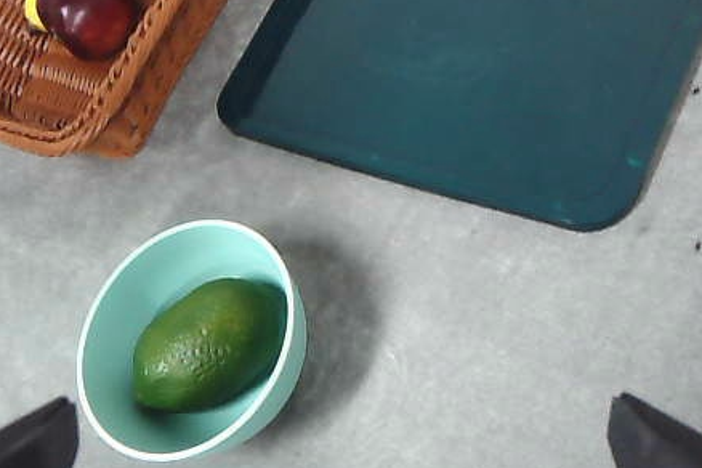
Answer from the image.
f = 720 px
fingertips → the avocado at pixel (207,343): 237 mm
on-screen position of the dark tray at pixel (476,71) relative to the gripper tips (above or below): above
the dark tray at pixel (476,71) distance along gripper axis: 313 mm
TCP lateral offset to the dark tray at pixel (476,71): 75 mm to the right
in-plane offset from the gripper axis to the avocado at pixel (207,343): 66 mm to the left, 99 mm down
